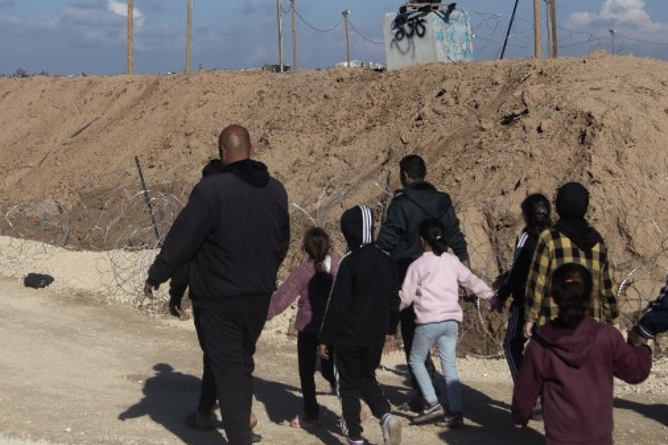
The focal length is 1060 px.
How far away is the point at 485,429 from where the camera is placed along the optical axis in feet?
25.8

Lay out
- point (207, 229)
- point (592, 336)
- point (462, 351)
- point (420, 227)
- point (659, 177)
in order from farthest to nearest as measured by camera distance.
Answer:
point (659, 177) → point (462, 351) → point (420, 227) → point (207, 229) → point (592, 336)

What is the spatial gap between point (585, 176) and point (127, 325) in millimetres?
5527

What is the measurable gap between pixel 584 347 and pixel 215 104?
1875 centimetres

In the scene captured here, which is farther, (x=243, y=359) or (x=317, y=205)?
(x=317, y=205)

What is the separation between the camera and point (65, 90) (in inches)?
1115

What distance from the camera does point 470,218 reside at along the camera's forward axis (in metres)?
12.1

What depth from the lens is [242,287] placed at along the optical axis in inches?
249

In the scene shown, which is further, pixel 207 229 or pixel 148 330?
pixel 148 330

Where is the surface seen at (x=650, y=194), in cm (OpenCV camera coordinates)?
(359, -32, 1214)

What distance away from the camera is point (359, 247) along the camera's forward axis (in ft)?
23.2

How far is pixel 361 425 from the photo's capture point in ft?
23.9

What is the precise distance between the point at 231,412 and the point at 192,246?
1.04 meters

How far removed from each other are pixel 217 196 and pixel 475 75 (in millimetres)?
12192

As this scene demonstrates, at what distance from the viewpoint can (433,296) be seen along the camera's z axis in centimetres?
749

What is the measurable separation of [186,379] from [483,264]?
3765 millimetres

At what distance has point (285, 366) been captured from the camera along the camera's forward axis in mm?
10111

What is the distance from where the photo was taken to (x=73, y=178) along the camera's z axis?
2211 centimetres

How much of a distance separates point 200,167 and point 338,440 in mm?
13407

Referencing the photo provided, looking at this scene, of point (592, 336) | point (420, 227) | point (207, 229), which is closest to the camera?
point (592, 336)

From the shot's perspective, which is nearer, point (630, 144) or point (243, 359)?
point (243, 359)

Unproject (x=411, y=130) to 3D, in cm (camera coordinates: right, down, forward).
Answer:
(125, -150, 1718)

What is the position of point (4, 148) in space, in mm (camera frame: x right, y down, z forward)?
(-8114, -1828, 26116)
